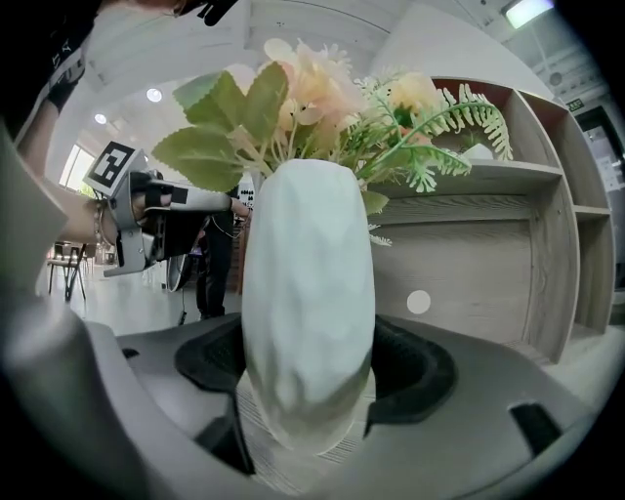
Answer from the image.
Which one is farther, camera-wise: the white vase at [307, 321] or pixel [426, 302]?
pixel [426, 302]
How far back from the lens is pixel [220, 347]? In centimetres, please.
5.0 centimetres
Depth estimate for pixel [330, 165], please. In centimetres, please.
6.4 centimetres
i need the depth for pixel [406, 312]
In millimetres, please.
268 millimetres
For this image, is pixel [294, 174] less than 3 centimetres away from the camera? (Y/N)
N
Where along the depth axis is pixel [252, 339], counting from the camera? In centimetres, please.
6.0 centimetres
